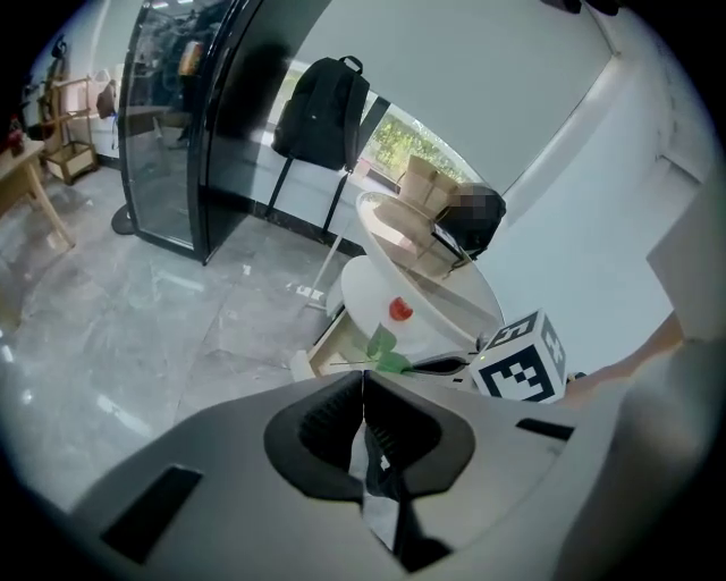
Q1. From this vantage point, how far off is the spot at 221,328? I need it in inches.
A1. I'd estimate 18.7 in.

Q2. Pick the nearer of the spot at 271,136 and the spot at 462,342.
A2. That's the spot at 462,342.

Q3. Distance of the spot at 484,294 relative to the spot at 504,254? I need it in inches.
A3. About 27.1 in, straight-line.

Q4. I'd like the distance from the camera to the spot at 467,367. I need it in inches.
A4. Close to 7.2 in.

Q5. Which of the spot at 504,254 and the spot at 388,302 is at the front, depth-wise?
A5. The spot at 388,302 is closer to the camera.

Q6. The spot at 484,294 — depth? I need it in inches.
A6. I'd estimate 23.7 in.

